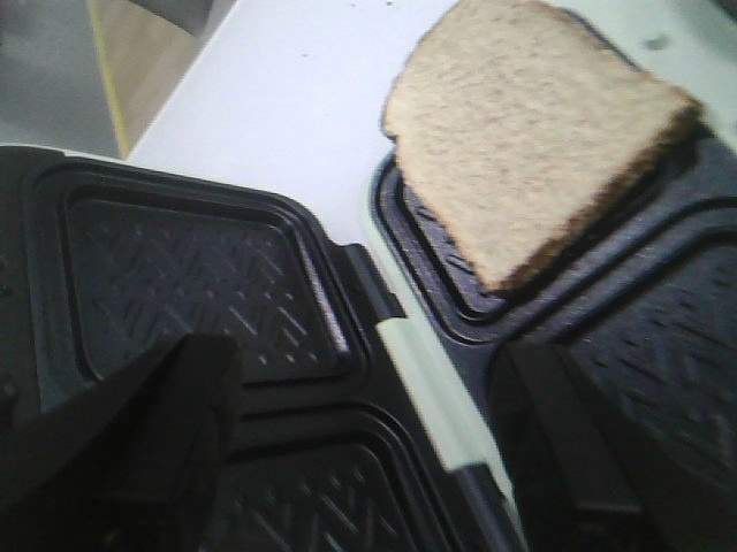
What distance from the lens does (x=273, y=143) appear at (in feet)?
1.588

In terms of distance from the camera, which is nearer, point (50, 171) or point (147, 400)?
point (147, 400)

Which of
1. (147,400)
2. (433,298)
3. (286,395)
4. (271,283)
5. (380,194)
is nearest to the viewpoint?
(147,400)

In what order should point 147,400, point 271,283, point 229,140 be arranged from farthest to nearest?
point 229,140 > point 271,283 > point 147,400

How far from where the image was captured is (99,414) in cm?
8.0

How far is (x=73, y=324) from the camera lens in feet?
0.639

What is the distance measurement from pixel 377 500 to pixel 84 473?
0.503 ft

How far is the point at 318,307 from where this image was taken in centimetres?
26.0

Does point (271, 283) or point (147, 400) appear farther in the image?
point (271, 283)

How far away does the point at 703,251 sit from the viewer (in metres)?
0.210

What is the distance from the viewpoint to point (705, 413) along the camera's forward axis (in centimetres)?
20.1

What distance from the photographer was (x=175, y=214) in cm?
25.8

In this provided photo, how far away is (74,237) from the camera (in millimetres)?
220

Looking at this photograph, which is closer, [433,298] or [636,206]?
[636,206]

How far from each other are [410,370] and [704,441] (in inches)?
4.54

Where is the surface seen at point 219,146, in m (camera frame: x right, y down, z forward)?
(-0.143, -0.099, 0.538)

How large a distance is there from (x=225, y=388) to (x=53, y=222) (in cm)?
15.6

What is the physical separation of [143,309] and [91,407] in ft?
0.453

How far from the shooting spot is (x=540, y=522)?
0.274 feet

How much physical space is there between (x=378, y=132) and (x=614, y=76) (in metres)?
0.200

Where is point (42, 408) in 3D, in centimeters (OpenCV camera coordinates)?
(-9.8, 4.8, 17.1)

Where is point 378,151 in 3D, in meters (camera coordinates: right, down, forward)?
(0.006, -0.071, 0.401)

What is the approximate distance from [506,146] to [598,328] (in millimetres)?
88
